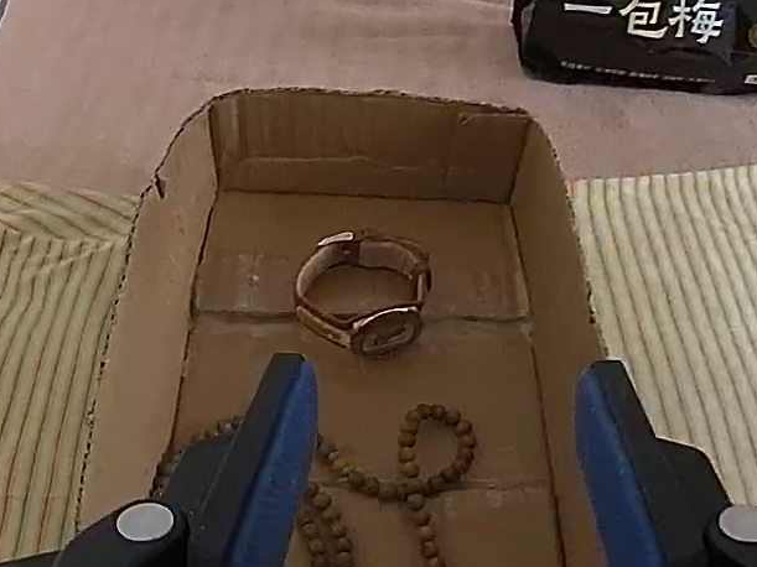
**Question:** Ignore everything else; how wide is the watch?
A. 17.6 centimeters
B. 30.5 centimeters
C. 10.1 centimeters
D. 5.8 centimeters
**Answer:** D

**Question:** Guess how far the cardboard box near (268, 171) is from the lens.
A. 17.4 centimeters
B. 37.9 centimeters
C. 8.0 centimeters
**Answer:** B

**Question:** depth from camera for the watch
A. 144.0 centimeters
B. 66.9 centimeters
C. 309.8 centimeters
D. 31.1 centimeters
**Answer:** D

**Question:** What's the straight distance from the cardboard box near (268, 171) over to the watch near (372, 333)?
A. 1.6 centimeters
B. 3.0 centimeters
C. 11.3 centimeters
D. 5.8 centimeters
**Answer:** C

